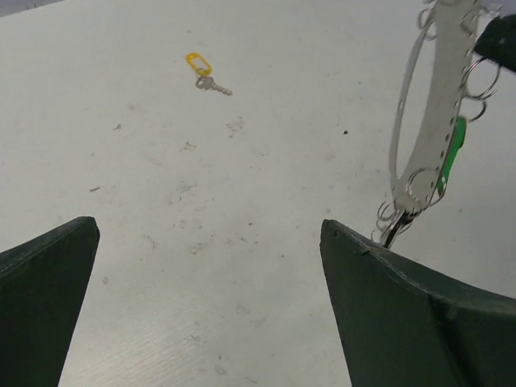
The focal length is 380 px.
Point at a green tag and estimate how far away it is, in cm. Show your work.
Pixel: (461, 126)
Endpoints: (440, 194), (464, 117)
Size in the image = √((464 - 440)² + (194 - 117)²) = 81 px
Actual size ≈ 4.7 cm
Distance = focal length × actual size / size in the image = 380 × 4.7 / 81 = 22.0 cm
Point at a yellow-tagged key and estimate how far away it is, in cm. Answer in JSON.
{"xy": [200, 66], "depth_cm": 55.1}
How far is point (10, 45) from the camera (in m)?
0.552
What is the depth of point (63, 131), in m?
0.481
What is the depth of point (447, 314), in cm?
6.5
